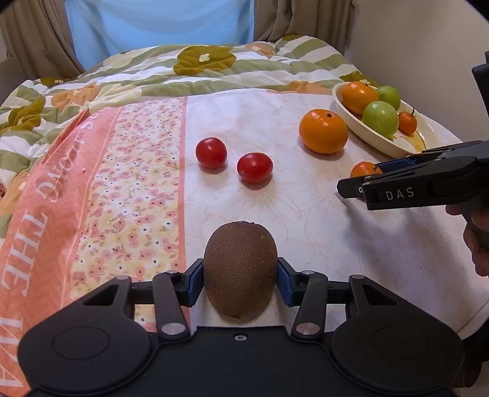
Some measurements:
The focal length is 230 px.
(1) With the gripper opened to 3 inches, will the kiwi at pixel column 240, row 271 fit between the fingers?
A. Yes
B. No
Solution: A.
(2) What is the true 3D distance from the kiwi at pixel column 240, row 271 to the cloth at pixel column 306, row 220?
A. 6 inches
B. 4 inches
Solution: B.
(3) depth of the kiwi at pixel column 240, row 271
A. 20 inches
B. 5 inches
C. 10 inches
Solution: B.
